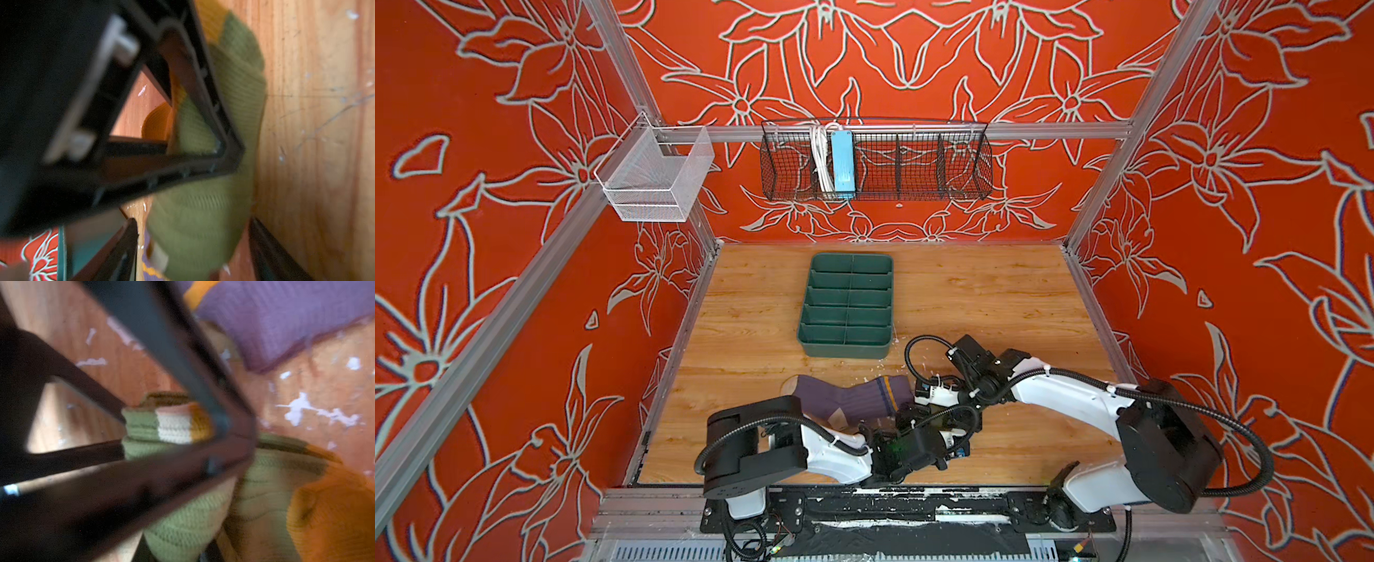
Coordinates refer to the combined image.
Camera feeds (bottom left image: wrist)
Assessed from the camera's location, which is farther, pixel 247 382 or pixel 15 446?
pixel 247 382

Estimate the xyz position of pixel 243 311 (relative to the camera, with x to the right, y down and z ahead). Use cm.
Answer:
(2.6, -4.8, 8.6)

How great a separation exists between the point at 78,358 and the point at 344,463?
16.8 cm

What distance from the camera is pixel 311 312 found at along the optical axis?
8.5 centimetres

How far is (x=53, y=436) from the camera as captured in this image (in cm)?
11.9

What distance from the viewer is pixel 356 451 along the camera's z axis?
0.345 ft

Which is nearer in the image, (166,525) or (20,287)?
(166,525)

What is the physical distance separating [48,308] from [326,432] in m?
0.18

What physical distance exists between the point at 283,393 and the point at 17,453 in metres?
0.14

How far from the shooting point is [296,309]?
84mm

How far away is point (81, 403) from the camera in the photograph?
11.5cm

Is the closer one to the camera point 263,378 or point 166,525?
point 166,525

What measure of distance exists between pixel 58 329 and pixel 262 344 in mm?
123

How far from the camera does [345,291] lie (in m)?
0.08

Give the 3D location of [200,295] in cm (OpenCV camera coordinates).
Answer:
(0.6, -5.9, 9.0)

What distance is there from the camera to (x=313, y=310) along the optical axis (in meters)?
0.09

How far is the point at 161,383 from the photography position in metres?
0.11
